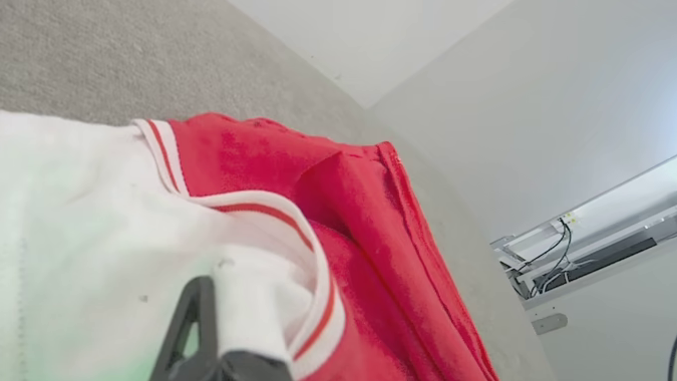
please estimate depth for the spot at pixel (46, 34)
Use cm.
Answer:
17.6 cm.
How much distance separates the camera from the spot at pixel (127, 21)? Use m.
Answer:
Maybe 0.224 m.
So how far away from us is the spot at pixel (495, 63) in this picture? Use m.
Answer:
0.902 m, roughly.
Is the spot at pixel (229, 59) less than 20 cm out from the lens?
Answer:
No
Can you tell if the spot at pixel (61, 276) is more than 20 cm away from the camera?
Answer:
No
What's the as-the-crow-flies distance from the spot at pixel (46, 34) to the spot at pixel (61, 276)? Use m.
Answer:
I get 0.110 m.
